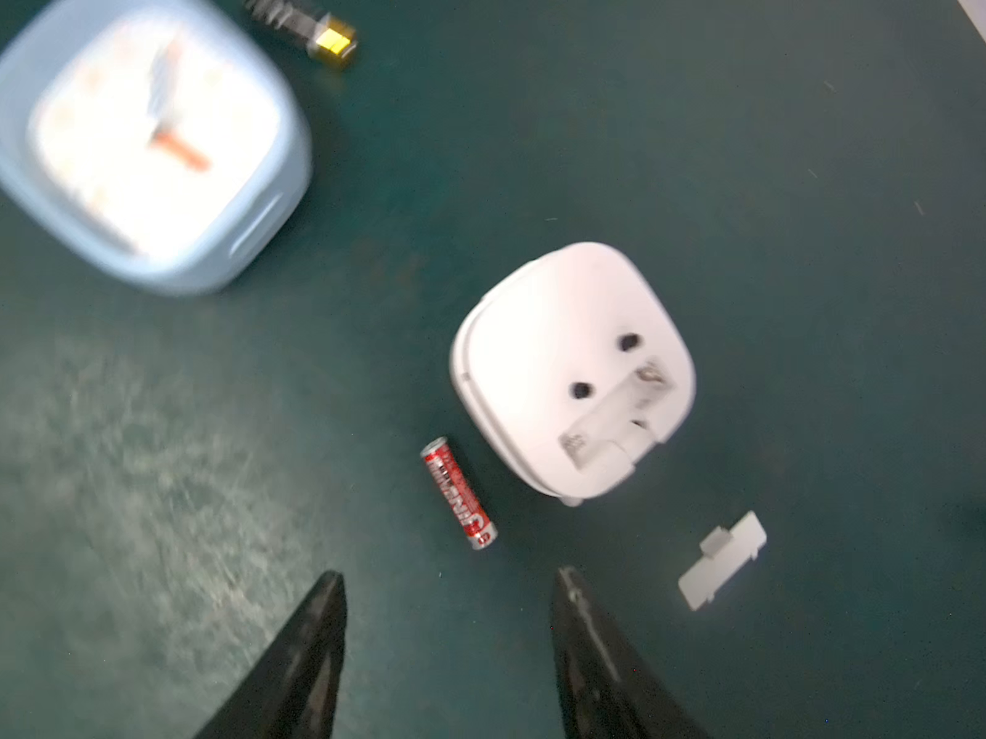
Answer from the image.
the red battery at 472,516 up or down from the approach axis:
down
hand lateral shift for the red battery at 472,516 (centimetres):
1.6 right
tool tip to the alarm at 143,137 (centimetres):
18.1
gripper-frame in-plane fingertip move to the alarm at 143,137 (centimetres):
11.2 left; 8.9 up
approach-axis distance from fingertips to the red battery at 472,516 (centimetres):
8.1
